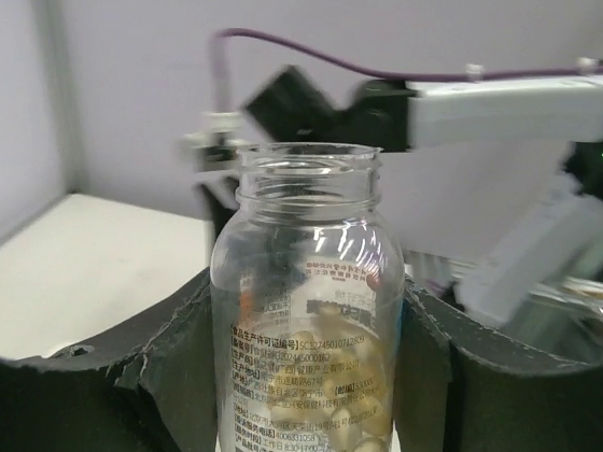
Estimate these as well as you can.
What's the depth of the point at x=158, y=330 in this frame in cm?
Answer:
Roughly 8.6 cm from the viewpoint.
What distance separates the point at x=355, y=447 from the camera in cm?
Answer:
Its depth is about 10.1 cm.
between the point at x=466, y=44 and the point at x=137, y=114 which is further from camera
Answer:
The point at x=137, y=114, by depth.
distance camera the point at x=569, y=183
Answer in cm.
Answer:
43.0 cm.
whether the point at x=532, y=252 is farther from the viewer than the point at x=481, y=179
Answer:
nope
How far is the point at x=532, y=252 to the point at x=569, y=183 in cm?
Answer:
Straight line: 8.2 cm.
